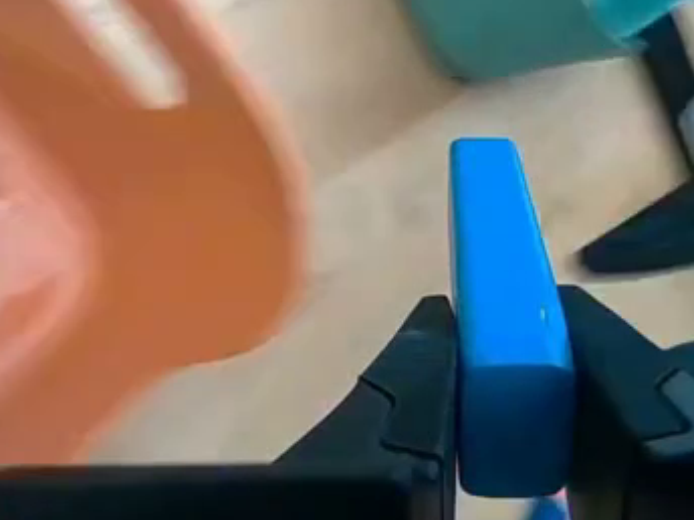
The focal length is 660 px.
<question>Going by the picture, should the blue block at (x=517, y=361) be shifted right or left to make it more off-centre?</question>
<answer>Right.</answer>
<question>If this photo were cropped to just its left half, would most of the blue block at (x=517, y=361) survive the crop?</question>
<answer>No.</answer>
